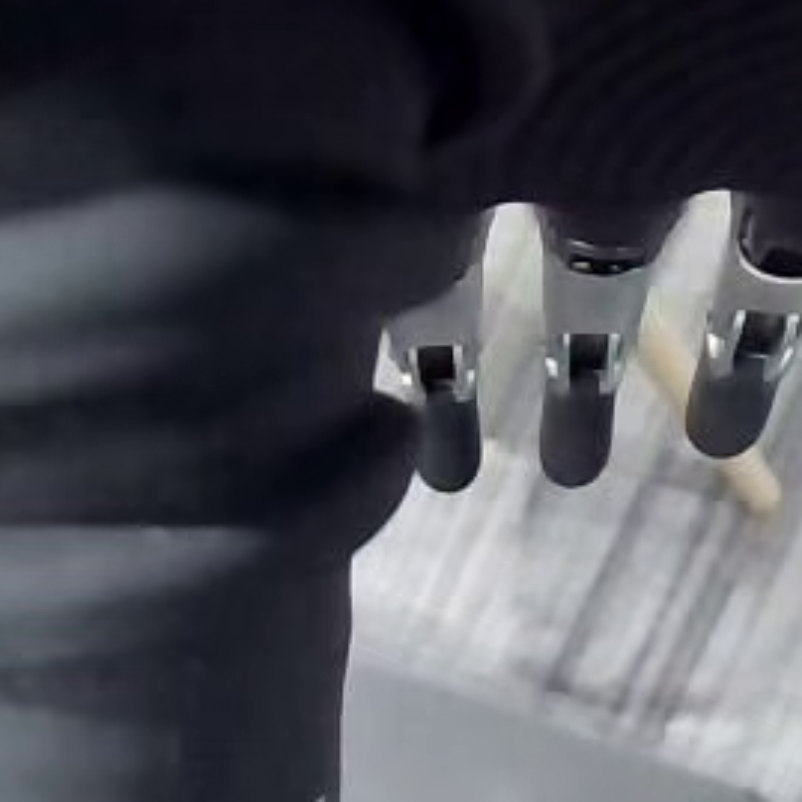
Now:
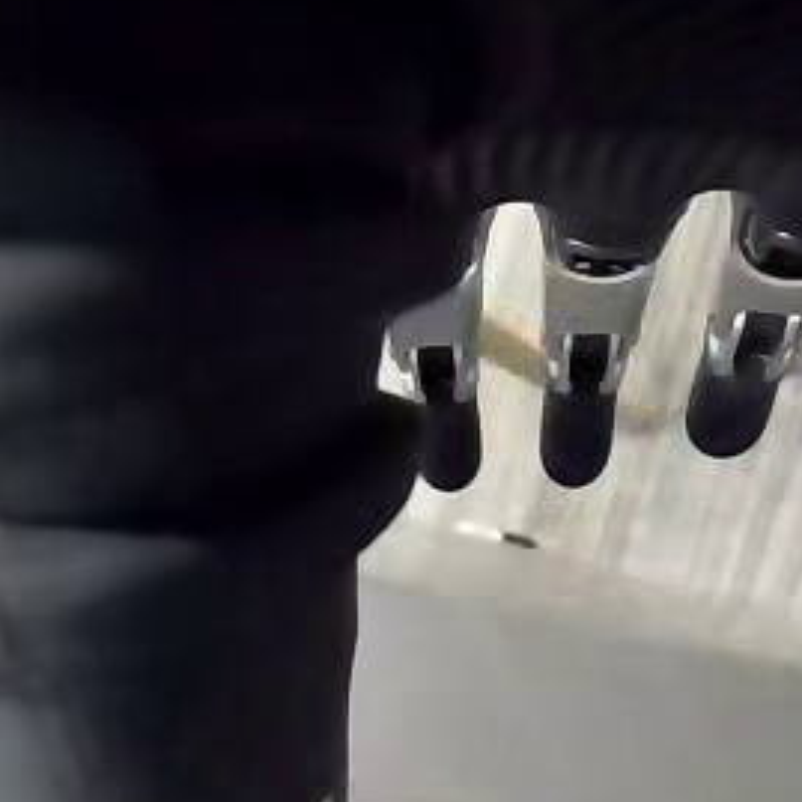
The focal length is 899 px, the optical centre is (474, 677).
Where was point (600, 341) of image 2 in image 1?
on the gripper
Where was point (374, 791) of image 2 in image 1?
hidden
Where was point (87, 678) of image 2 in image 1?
on the gripper
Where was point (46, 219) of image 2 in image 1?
on the gripper
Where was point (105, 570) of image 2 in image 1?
on the gripper
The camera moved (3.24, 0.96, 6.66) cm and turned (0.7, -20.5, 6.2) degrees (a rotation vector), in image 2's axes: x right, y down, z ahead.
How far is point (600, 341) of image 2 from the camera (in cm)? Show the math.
Same point in image 1: it moves with the camera, so can't triangulate
Depth: about 14.3 cm
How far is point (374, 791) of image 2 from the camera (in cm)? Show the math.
Same point in image 1: hidden, so can't triangulate
Depth: about 15.6 cm
